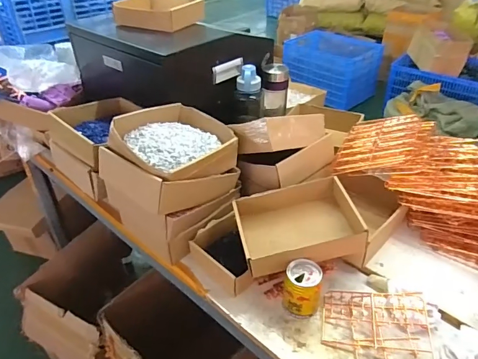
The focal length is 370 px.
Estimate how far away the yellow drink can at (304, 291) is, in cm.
65.9
